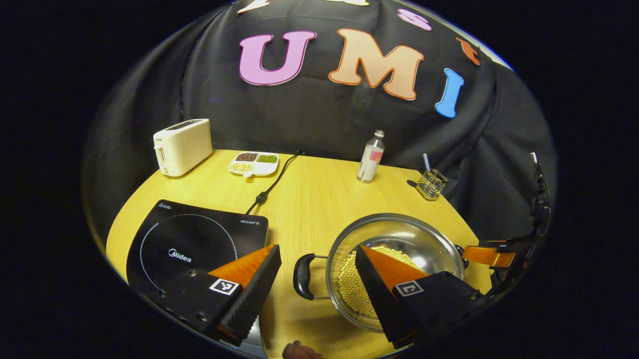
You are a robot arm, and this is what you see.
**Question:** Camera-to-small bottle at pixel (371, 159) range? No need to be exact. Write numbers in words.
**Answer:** Forty-seven centimetres.

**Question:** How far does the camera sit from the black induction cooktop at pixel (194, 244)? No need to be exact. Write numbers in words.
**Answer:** Seventeen centimetres.

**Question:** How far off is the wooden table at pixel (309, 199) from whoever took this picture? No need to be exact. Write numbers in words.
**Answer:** Forty centimetres.

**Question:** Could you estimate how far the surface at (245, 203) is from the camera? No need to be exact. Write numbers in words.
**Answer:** Thirty-four centimetres.

